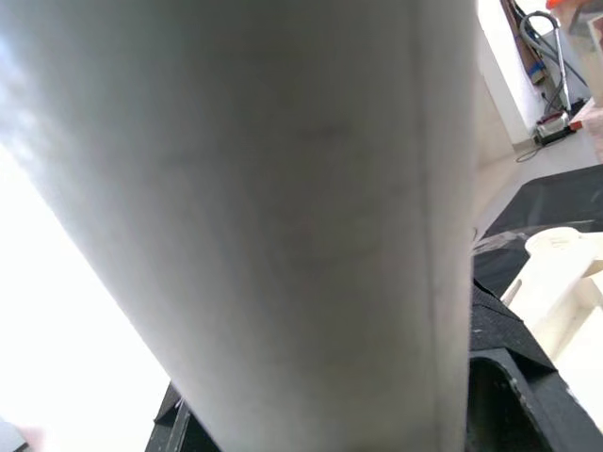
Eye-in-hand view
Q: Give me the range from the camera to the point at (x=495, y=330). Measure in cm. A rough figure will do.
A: About 7 cm from the camera.
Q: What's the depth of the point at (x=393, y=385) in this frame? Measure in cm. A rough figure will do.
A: Looks like 6 cm.
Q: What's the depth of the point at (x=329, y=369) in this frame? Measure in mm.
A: Around 59 mm.
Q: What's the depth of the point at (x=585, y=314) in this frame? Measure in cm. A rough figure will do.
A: Its depth is about 35 cm.
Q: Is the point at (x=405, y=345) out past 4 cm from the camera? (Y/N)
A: Y
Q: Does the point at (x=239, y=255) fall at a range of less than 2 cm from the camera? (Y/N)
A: N
